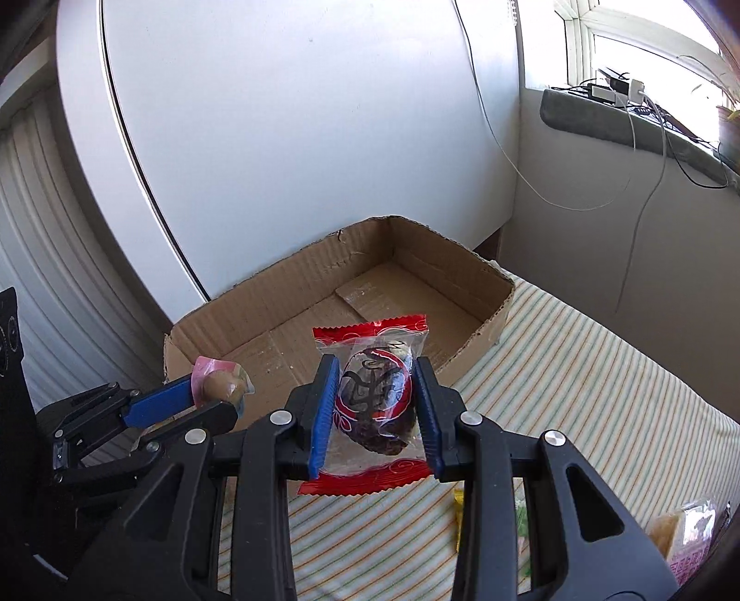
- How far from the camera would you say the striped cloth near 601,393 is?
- Roughly 168 millimeters.
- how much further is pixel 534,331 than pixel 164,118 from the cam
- Roughly 94 millimeters.
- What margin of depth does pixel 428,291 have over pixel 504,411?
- Roughly 98 millimeters.
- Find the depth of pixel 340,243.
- Roughly 282 millimeters.
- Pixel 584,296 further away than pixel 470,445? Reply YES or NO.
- YES.
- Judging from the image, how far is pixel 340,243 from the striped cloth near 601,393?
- Roughly 284 millimeters.
